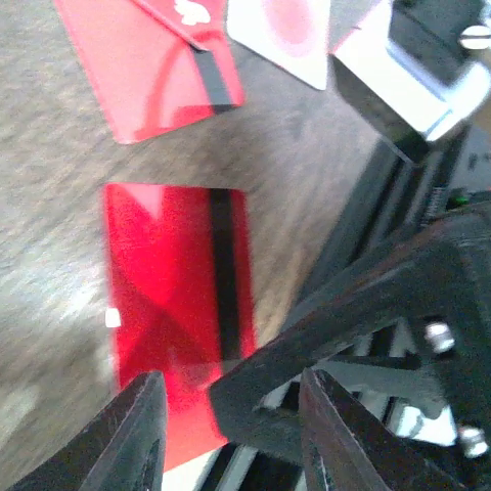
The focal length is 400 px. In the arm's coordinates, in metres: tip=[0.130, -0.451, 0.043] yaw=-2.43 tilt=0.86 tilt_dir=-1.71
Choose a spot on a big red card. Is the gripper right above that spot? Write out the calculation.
Big red card: pixel (158, 84)
Going straight down, the gripper lands at: (160, 372)
Offset right in the image: about -0.004 m
Offset up in the image: about 0.088 m
Image right, in the arm's axes = (cos(yaw), sin(yaw)) = (cos(-2.43), sin(-2.43)) = (-0.757, -0.653)
Image up, in the arm's axes = (-sin(yaw), cos(yaw)) = (0.653, -0.757)
Move = offset right * image right + offset up * image up = -0.004 * (-0.757, -0.653) + 0.088 * (0.653, -0.757) = (0.060, -0.064) m
Goal = tip + move = (0.130, -0.451) + (0.060, -0.064) = (0.190, -0.515) m
Length of the move = sqrt(0.060^2 + (-0.064)^2) = 0.088 m
Lined up (within 0.02 m)? 0.088 >= 0.02, so no
